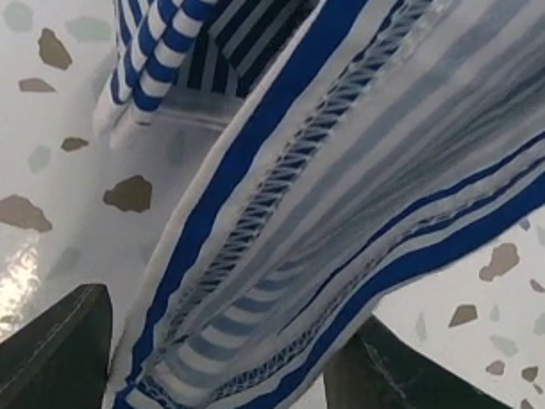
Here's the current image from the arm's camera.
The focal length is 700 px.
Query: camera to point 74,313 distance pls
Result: 12.2 centimeters
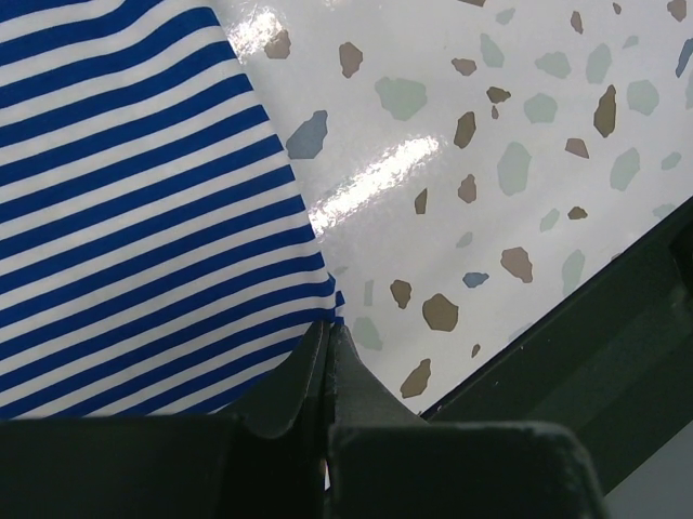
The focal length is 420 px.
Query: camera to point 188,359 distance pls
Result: 14.9 centimeters
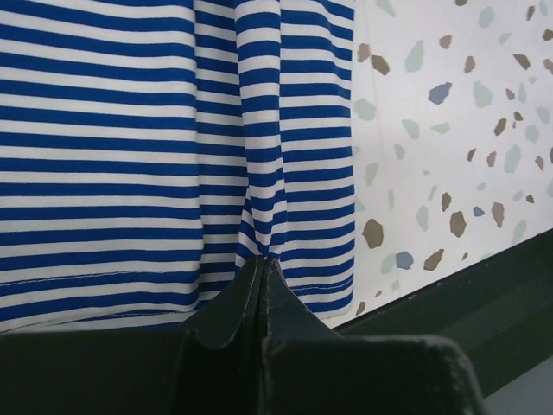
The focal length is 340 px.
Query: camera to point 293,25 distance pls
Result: 15.2 centimeters
